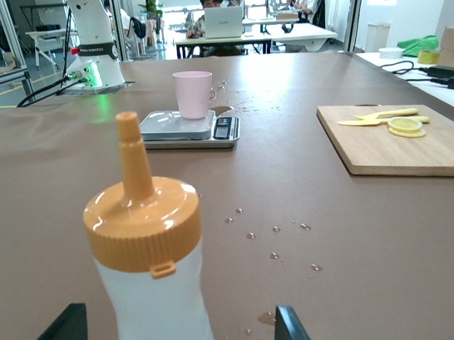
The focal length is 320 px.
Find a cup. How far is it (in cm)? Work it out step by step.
Location: (194, 83)
Edges: (176, 95), (209, 95)
Size in pixels = 209 − 176 = 33 px
Real size ≈ 6.5 cm
Depth = focal length × real size / size in pixels = 320 × 6.5 / 33 = 63.0 cm
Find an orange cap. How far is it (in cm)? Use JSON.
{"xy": [142, 223], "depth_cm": 12.7}
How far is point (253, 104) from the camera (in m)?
0.867
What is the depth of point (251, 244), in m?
0.360
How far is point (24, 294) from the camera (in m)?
0.312
